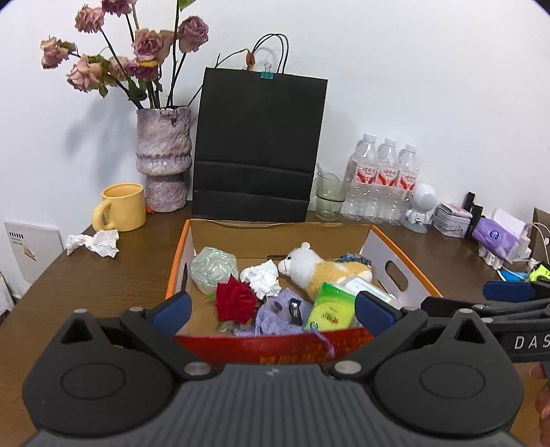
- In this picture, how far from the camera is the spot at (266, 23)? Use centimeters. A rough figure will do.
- The camera is 46 cm from the spot at (266, 23).
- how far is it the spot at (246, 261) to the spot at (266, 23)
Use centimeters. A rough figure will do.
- 54 cm
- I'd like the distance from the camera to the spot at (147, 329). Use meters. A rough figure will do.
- I'd say 0.08 m.
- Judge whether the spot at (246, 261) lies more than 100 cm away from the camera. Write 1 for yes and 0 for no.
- 0
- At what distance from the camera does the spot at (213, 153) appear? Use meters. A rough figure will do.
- It's 0.51 m away.
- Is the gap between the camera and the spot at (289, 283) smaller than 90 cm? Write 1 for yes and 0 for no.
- 1
